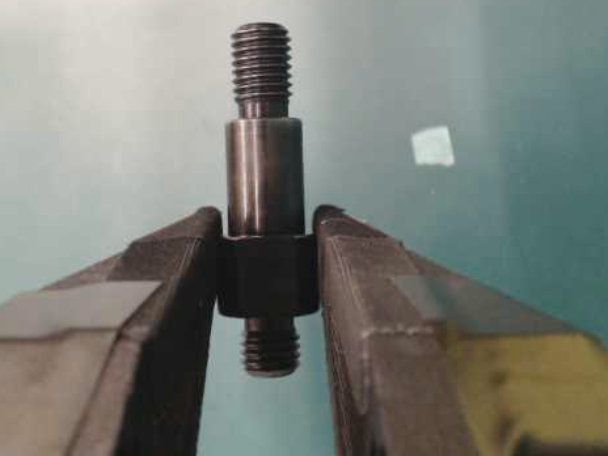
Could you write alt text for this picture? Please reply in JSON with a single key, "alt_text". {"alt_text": "A dark metal threaded part held between two gripper fingers above a blue-green surface"}
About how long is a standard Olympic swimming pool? 50 metres
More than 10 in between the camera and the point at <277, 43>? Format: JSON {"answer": false}
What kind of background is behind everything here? A plain blue-green surface
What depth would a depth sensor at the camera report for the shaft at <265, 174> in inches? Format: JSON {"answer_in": 6.3}
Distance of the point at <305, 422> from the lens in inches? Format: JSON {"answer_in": 9.3}
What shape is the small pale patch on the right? Roughly square
